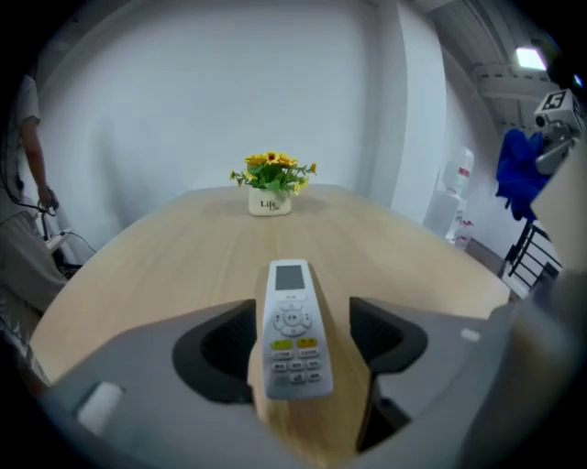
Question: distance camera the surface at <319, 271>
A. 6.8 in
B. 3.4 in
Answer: A

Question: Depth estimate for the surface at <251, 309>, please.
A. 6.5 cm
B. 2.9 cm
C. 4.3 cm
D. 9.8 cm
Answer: D

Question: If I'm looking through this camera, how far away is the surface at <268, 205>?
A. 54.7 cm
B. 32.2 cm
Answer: B

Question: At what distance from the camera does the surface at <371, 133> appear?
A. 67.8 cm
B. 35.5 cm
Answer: A

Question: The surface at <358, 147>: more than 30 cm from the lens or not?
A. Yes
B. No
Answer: A

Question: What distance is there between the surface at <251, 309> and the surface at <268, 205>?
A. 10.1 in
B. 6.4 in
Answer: A

